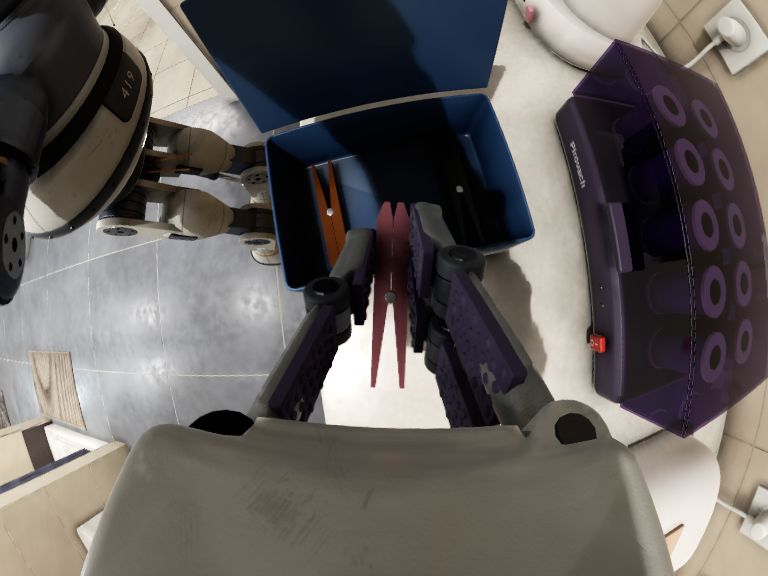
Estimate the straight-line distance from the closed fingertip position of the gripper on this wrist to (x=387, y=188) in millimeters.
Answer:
130

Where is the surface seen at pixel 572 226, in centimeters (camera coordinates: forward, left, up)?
(23.5, -16.6, 5.4)

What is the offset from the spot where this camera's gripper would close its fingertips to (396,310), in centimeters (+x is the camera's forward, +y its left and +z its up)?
(1.4, -0.3, -2.0)

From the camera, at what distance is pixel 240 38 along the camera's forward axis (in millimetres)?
108

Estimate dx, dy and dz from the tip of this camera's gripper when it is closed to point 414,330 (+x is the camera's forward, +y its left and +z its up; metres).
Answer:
(-0.018, -0.008, -0.025)

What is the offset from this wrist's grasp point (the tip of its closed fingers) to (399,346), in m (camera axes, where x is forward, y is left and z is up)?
(0.013, -0.004, -0.037)

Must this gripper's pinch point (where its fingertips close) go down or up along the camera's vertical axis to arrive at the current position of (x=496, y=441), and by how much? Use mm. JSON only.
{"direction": "down", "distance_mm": 33}

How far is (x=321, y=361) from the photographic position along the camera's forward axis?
83 mm

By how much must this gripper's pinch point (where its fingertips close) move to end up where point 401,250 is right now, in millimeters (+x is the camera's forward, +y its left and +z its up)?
(17, -5, 8)

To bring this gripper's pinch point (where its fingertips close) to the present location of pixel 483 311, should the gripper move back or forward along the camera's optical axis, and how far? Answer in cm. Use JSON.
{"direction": "back", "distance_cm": 6.3}

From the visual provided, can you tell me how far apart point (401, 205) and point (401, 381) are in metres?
0.085

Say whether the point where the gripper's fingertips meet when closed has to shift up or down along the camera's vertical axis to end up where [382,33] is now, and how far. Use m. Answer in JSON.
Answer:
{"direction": "up", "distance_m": 0.126}

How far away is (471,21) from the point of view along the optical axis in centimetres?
12.2

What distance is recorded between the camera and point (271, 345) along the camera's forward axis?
1.092m

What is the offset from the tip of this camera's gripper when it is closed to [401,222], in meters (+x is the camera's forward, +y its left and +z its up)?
(0.018, -0.005, 0.022)

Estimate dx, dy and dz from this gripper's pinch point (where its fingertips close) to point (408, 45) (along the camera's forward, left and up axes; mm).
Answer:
(7, -11, 127)

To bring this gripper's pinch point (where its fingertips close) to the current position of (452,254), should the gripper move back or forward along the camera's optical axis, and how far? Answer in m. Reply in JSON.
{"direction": "back", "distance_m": 0.043}

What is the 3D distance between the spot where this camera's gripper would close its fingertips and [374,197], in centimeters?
12.7
